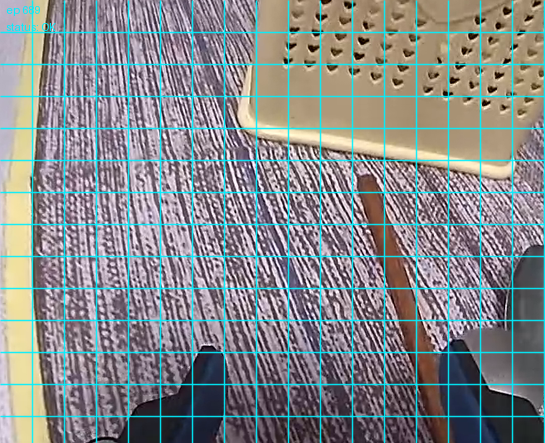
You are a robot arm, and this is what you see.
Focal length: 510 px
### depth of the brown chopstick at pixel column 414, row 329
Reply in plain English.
The brown chopstick at pixel column 414, row 329 lies at roughly 6.3 inches from the camera.

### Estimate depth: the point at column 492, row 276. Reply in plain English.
The z-distance from the camera to the point at column 492, row 276 is 7.2 inches.

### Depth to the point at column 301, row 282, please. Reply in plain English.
From the viewpoint of this photo, the point at column 301, row 282 is 6.7 inches away.

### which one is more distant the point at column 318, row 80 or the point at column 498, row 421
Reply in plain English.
Comparing how far the point at column 318, row 80 and the point at column 498, row 421 are from the camera, the farther is the point at column 318, row 80.

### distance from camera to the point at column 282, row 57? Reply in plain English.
The point at column 282, row 57 has a depth from the camera of 7.5 inches.

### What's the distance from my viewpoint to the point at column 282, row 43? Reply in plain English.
The depth of the point at column 282, row 43 is 7.3 inches.

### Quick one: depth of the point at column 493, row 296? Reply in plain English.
From the viewpoint of this photo, the point at column 493, row 296 is 7.0 inches away.

